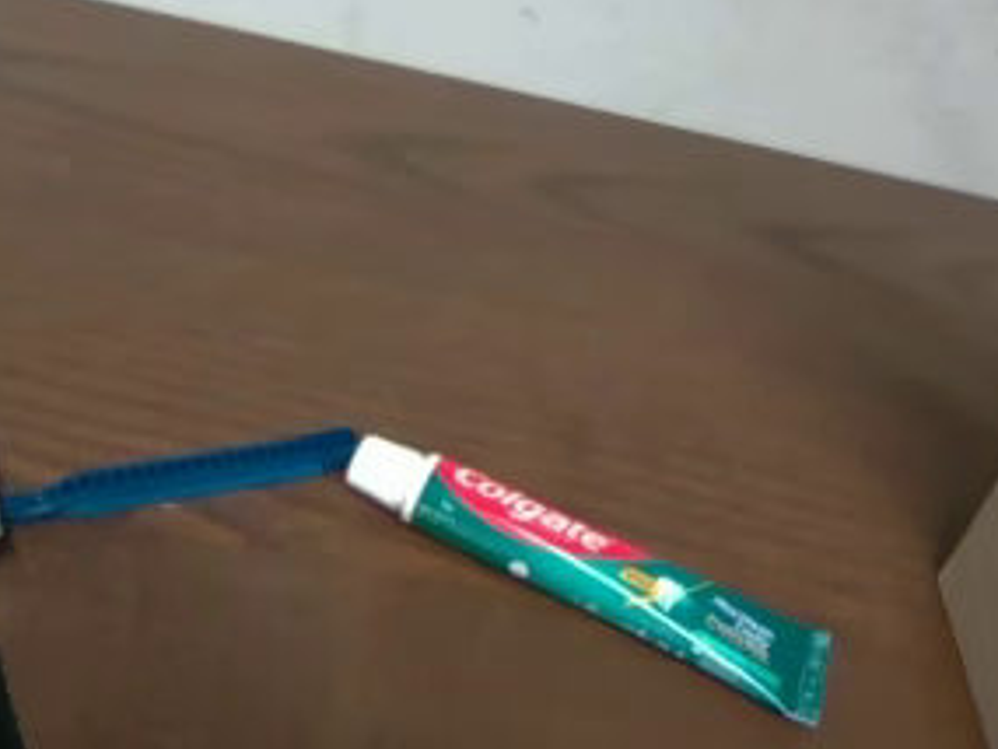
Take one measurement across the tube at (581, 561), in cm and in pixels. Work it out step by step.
Physical span ≈ 14.6 cm
Edges: (358, 450), (825, 683)
Span in the image = sqrt((825 - 358)^2 + (683 - 450)^2) = 522 px
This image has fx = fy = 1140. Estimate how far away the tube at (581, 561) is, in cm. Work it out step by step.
Depth = focal length * physical span / span in the image = 1140 * 14.6 / 522 = 31.9 cm
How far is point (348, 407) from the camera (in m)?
0.374
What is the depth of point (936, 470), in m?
0.420
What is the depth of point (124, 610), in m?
0.288
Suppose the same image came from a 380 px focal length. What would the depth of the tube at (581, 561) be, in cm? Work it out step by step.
Depth = focal length * physical span / span in the image = 380 * 14.6 / 522 = 10.6 cm
